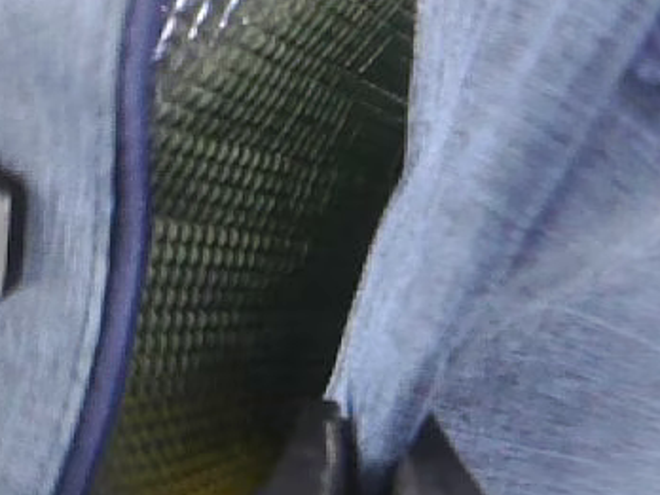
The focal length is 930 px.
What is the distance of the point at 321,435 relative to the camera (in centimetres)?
10.4

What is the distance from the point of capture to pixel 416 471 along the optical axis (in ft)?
0.31

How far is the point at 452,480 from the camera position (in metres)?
0.09

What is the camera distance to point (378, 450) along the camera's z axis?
101 mm

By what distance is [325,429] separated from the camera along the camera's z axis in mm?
105
